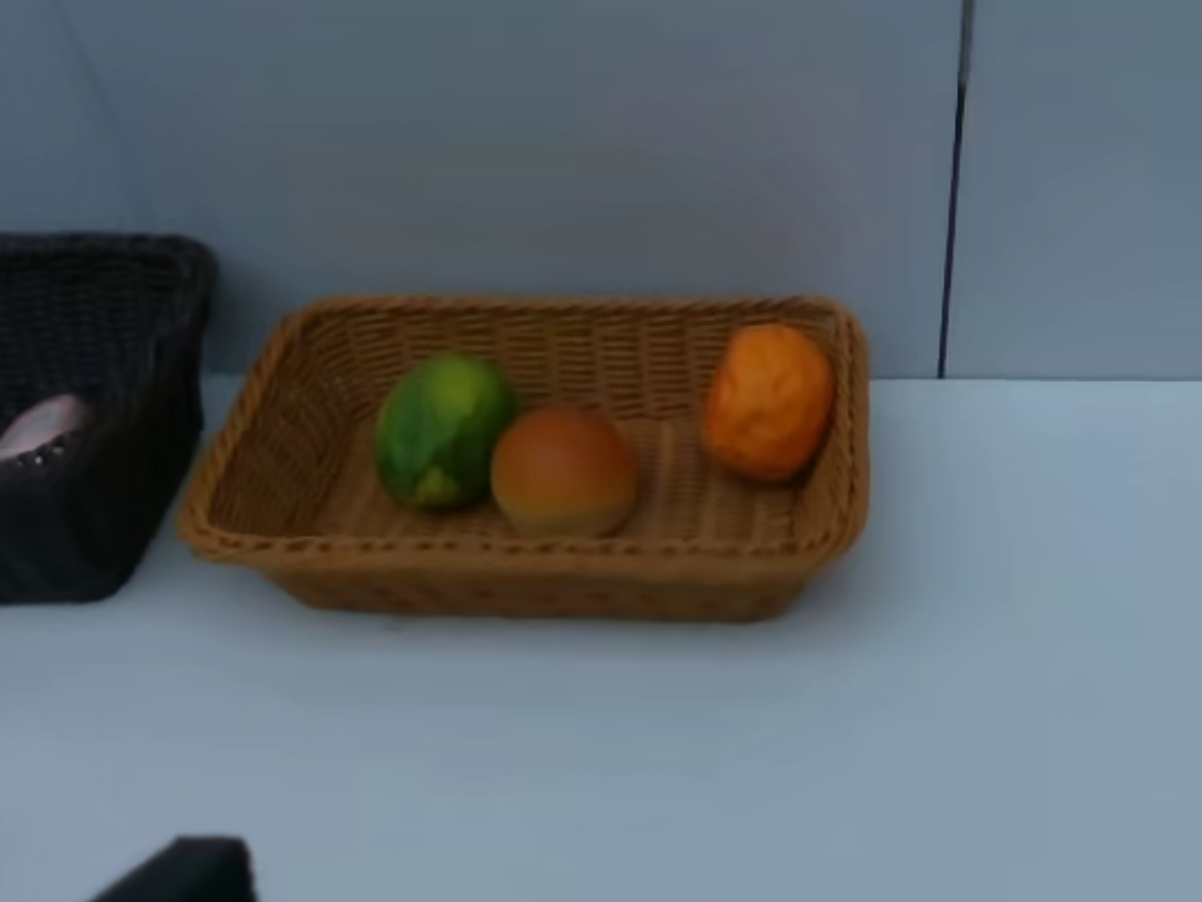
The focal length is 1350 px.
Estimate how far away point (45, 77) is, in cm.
63.9
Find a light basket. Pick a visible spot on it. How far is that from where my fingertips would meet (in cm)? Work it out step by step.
Where the fingertips would meet: at (766, 895), depth ≈ 12.0 cm
Light basket: at (541, 571), depth ≈ 55.0 cm
Forward = object depth - fingertip depth = 55.0 - 12.0 = 43.0 cm
Right of the fingertips ≈ -7.5 cm
Down from the fingertips ≈ -2.1 cm
Straight-line distance = √(forward² + right² + down²) = √(43.0² + (-7.5)² + (-2.1)²) = 43.7 cm
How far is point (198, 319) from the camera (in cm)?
65.3
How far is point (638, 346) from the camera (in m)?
0.688
